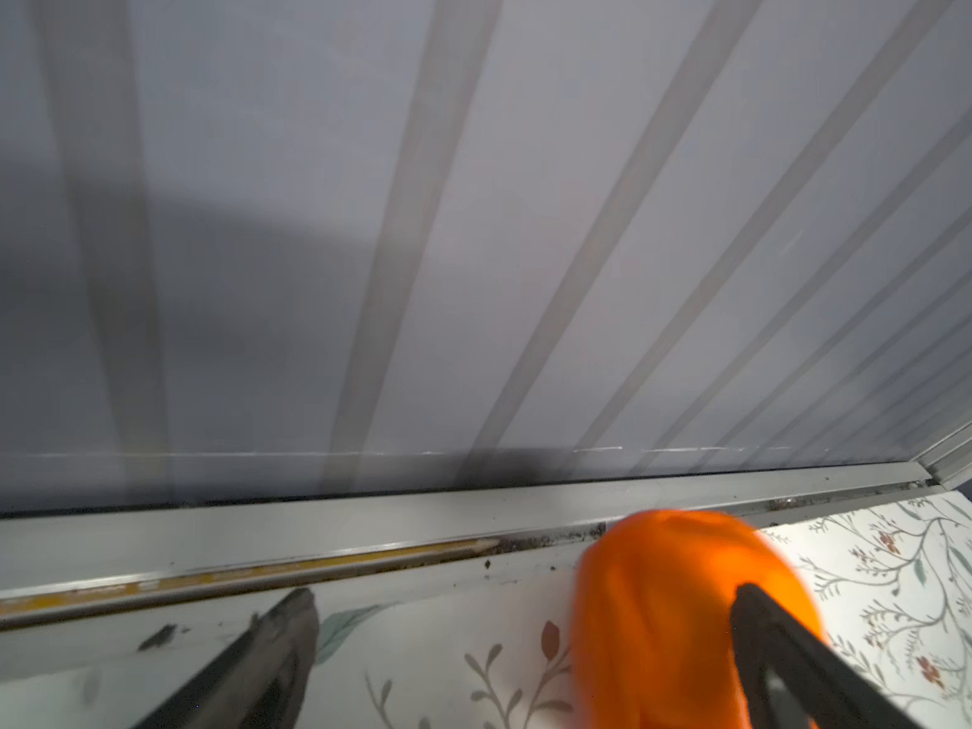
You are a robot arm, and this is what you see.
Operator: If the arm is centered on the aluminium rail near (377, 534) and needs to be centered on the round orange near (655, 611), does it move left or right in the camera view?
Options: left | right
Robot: right
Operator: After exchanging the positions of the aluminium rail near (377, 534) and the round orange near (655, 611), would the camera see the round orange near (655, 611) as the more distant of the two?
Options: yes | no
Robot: yes
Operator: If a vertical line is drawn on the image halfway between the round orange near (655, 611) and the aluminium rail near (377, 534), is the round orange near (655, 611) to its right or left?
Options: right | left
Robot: right
